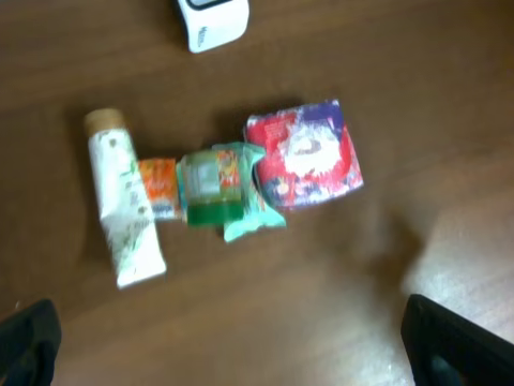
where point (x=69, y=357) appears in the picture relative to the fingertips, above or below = below
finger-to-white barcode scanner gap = 43cm
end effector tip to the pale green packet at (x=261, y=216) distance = 34cm
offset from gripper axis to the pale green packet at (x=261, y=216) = right 4cm, down 15cm
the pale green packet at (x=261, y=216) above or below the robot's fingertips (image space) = above
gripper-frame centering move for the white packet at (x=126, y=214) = left 13cm, down 13cm
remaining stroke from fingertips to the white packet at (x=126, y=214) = 29cm
